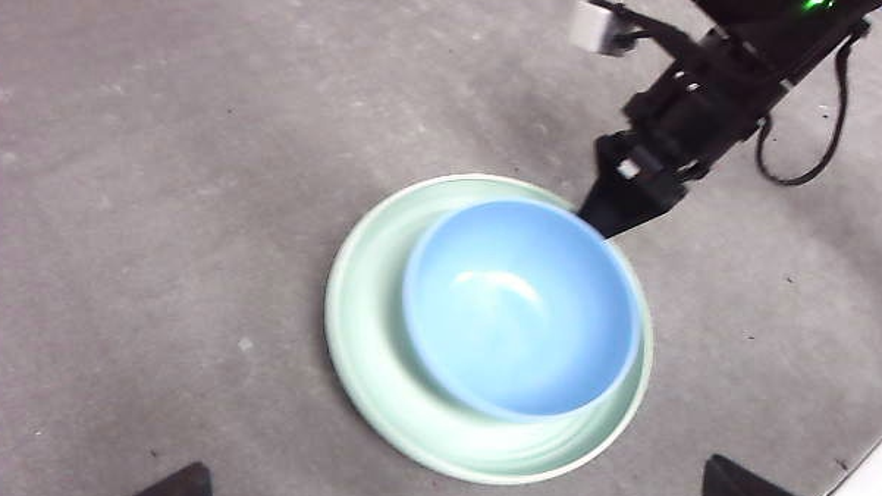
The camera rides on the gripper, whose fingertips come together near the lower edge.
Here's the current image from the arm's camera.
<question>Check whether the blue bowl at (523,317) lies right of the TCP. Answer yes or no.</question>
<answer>Yes</answer>
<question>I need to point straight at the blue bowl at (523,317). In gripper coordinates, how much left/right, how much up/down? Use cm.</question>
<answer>The sideways and vertical offset from the gripper's axis to the blue bowl at (523,317) is 4.1 cm to the right and 8.6 cm down.</answer>
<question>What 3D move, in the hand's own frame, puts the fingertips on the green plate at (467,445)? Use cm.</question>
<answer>The gripper should go 0.3 cm to the right, 13.4 cm down and 23.1 cm forward.</answer>
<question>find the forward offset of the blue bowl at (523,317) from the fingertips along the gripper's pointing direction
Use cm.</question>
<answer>31.4 cm from the fingertips.</answer>
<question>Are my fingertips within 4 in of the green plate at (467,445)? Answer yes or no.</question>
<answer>No</answer>
